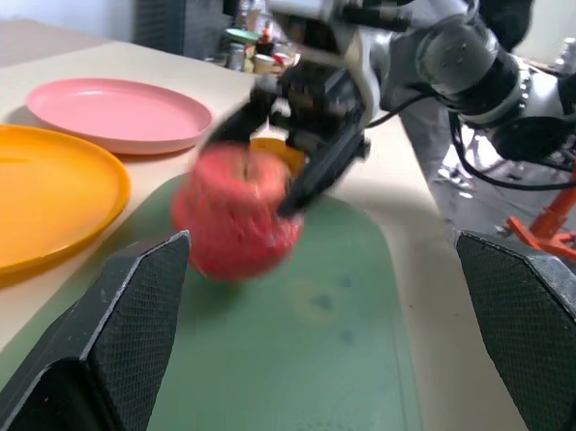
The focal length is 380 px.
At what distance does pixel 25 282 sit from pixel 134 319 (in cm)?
20.6

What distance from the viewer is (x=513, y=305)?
0.246 ft

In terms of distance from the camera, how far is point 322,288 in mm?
274

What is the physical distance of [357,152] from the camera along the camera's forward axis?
226 millimetres

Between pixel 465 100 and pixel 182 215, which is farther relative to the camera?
pixel 465 100

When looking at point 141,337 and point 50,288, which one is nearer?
point 141,337

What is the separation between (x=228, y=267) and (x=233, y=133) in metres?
0.089

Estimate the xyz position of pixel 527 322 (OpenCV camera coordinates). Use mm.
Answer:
(45, 20, 71)

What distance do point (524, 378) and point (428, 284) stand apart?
243 millimetres

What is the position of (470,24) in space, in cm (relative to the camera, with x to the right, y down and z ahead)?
(13.7, -14.3, 28.0)

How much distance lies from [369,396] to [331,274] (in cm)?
9.8

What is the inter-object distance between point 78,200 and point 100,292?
27.0 centimetres

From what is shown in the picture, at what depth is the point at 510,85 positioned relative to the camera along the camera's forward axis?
12.34 inches

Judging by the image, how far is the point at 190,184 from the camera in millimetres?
218

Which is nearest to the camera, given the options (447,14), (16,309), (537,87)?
(16,309)

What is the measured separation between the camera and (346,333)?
0.796ft

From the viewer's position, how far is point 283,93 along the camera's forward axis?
0.244 meters

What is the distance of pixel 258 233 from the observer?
8.34 inches

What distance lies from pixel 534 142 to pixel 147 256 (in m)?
0.377

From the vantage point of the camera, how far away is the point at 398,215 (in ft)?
1.287

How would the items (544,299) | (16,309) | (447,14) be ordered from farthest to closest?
1. (447,14)
2. (16,309)
3. (544,299)

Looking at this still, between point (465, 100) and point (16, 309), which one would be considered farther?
point (465, 100)

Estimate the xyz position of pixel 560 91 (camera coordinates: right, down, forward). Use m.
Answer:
(0.239, -0.109, 0.328)
